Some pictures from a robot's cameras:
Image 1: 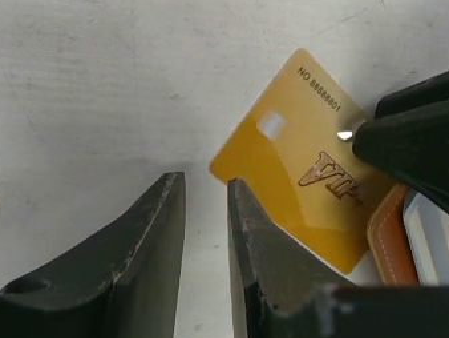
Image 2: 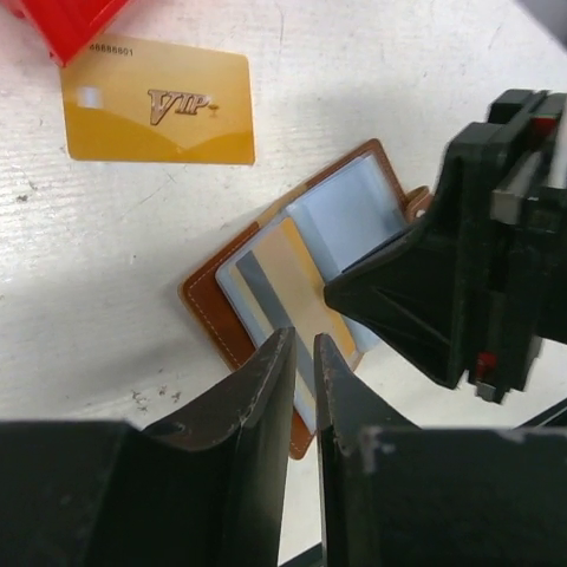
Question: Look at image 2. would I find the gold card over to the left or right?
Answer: left

